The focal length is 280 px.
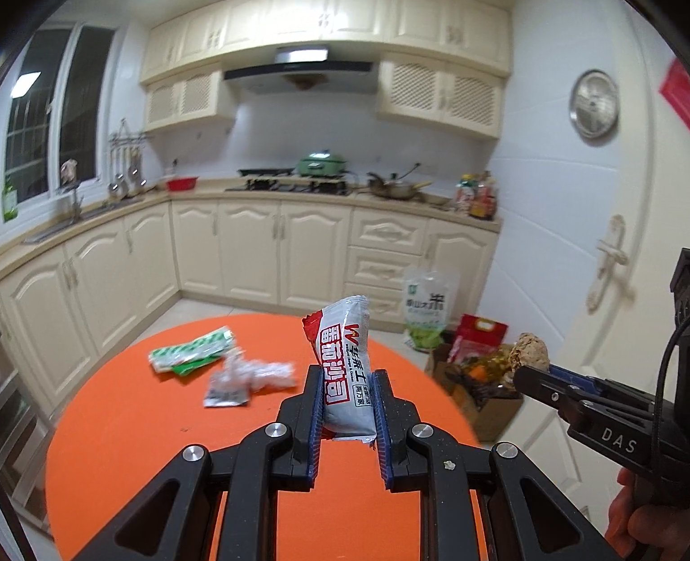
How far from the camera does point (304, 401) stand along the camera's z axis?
9.0 centimetres

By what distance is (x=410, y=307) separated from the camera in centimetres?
166.5

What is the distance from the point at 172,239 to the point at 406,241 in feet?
5.286

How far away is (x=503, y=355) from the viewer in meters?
1.109

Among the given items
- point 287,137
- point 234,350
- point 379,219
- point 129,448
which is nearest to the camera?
point 129,448

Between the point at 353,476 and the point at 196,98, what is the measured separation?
7.918 ft

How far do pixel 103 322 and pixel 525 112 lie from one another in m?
2.587

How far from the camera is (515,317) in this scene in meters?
1.175

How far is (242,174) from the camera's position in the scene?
1711 millimetres

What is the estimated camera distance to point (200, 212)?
170.4cm

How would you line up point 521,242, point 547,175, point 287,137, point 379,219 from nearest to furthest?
point 547,175, point 521,242, point 379,219, point 287,137

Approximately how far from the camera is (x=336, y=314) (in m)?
0.133

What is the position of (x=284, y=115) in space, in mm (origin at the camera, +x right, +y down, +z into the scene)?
(-465, -1296, 1929)

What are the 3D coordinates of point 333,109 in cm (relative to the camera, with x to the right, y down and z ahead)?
(-8.8, -129.7, 188.4)

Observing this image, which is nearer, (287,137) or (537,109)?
(537,109)

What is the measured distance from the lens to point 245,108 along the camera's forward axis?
1921 mm

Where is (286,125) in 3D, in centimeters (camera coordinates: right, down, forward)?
(-45.0, -121.8, 195.7)

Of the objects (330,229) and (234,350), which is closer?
(234,350)

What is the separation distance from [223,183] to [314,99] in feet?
3.110

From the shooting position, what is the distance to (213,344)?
0.412 metres

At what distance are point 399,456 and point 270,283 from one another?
6.048 feet

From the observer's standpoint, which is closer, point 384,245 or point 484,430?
point 484,430

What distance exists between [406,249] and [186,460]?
5.435 feet
